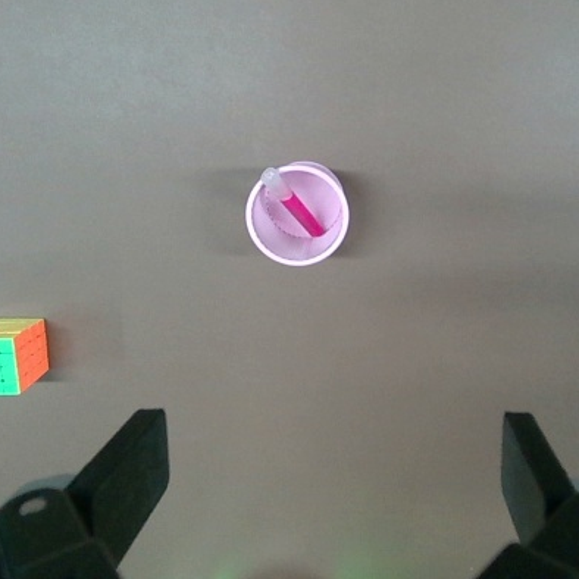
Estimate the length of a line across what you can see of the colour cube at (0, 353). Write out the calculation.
True span ≈ 8.1 cm
Opposite edges: (0, 318), (0, 394)
Span in the image = 394 − 318 = 76 px
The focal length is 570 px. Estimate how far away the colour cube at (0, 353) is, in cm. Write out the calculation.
Depth = focal length × true span ÷ span in the image = 570 × 8.1 ÷ 76 = 60.8 cm
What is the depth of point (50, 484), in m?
0.644
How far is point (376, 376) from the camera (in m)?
0.638
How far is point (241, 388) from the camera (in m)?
0.634
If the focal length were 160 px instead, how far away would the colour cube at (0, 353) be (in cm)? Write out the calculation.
Depth = focal length × true span ÷ span in the image = 160 × 8.1 ÷ 76 = 17.1 cm
